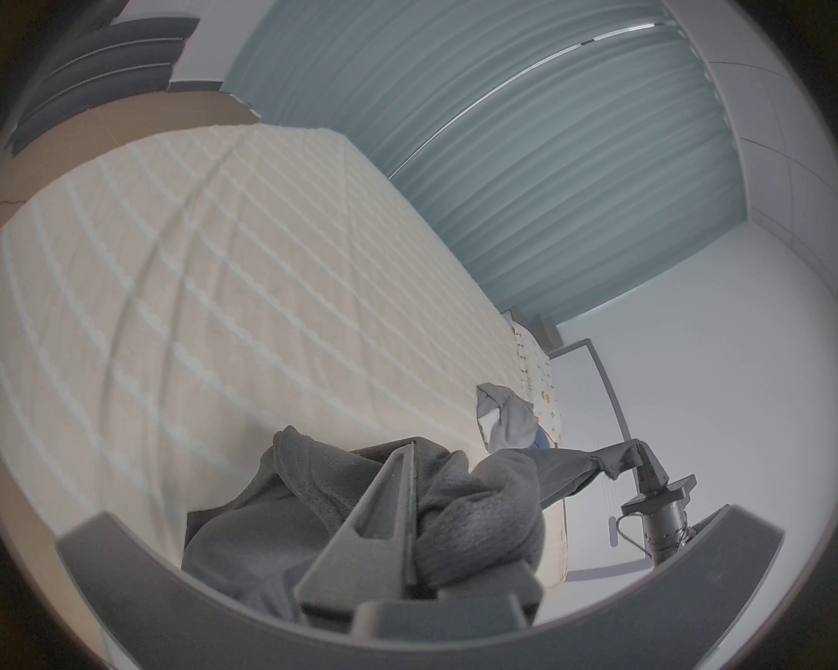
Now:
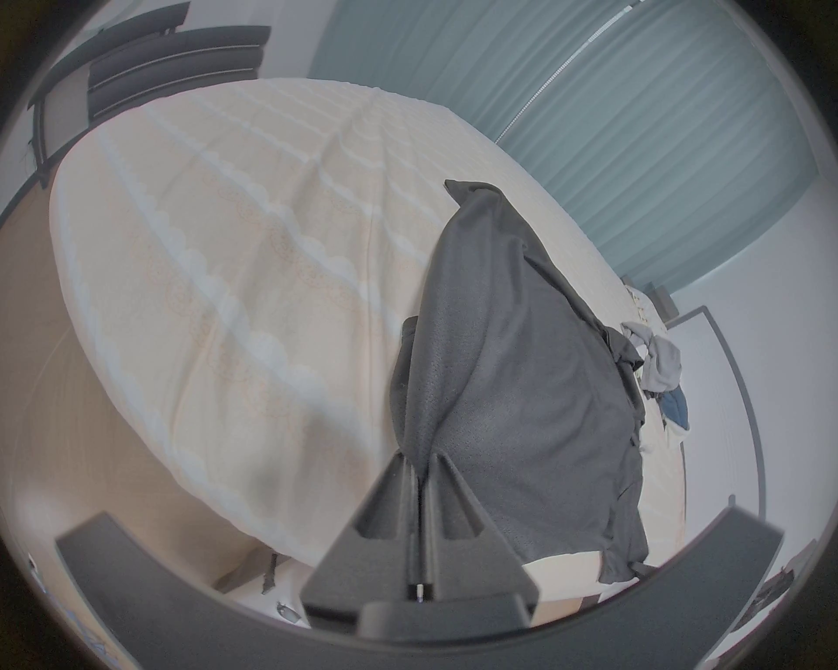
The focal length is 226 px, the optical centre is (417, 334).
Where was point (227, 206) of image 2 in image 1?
out of view
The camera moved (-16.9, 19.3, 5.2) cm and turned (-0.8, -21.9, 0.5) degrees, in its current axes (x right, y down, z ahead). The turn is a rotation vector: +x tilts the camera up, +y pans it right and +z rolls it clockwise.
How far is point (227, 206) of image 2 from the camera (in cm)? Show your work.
In image 1: out of view, so can't triangulate
Depth by eye ≈ 12.2 cm
